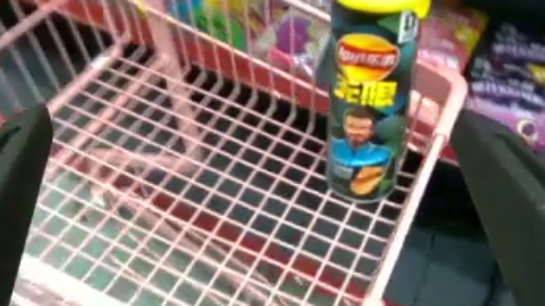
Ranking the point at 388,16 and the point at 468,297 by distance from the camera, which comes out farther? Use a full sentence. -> Out of the point at 388,16 and the point at 468,297, the one further from the camera is the point at 468,297.
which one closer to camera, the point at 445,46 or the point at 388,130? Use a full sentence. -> When the point at 445,46 and the point at 388,130 are compared by distance to the camera, the closer is the point at 388,130.
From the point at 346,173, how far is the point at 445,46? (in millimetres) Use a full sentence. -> The distance of the point at 346,173 from the point at 445,46 is about 376mm.
